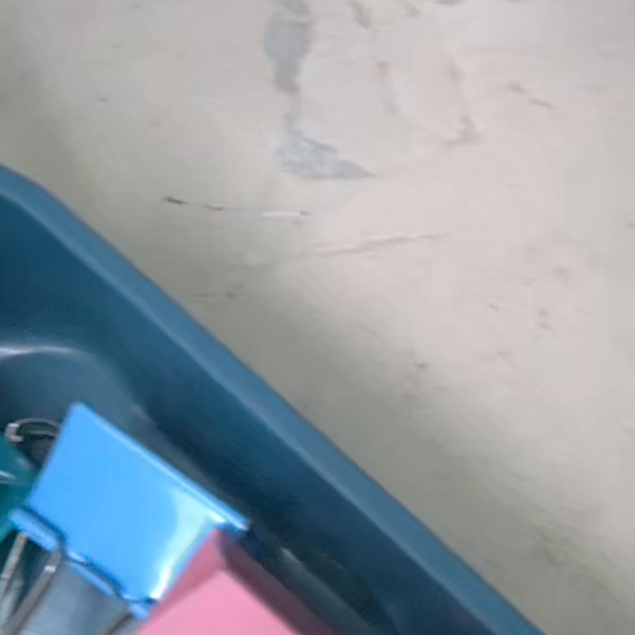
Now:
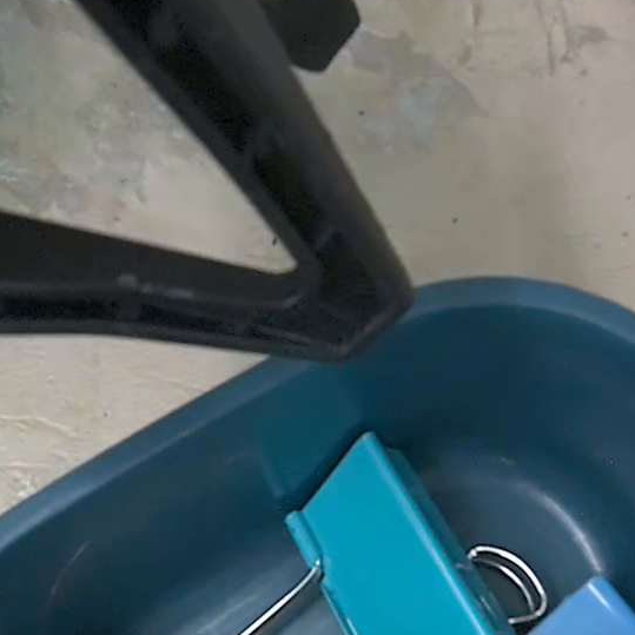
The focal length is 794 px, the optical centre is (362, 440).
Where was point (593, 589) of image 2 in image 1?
[83, 415]
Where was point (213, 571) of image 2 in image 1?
out of view
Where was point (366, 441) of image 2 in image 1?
out of view
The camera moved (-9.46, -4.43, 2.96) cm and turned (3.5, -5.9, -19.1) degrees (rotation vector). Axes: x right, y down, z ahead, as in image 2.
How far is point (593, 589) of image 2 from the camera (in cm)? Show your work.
Match in image 1: (83, 415)
Lens distortion: small, but non-square pixels can throw off triangulation
Estimated depth ≈ 16.8 cm
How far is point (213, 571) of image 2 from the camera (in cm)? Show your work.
Match in image 1: out of view, so can't triangulate
Estimated depth ≈ 19.2 cm
